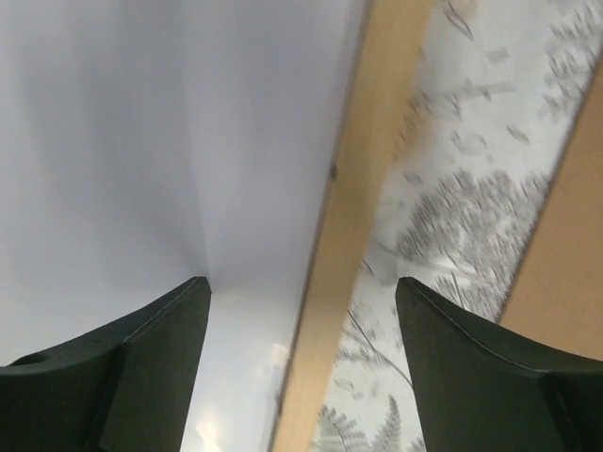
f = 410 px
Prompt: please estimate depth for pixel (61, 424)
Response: ~6.1cm

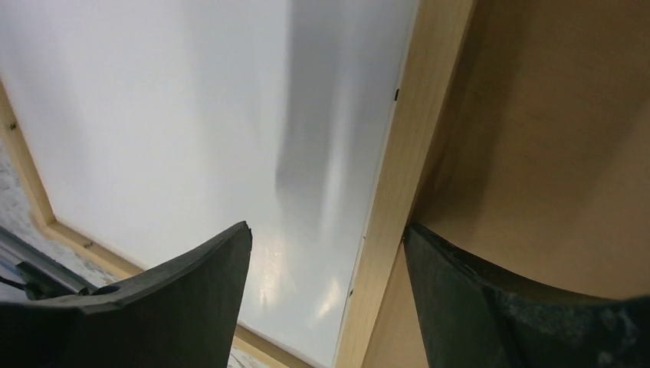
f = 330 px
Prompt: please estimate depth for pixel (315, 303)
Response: ~20.9cm

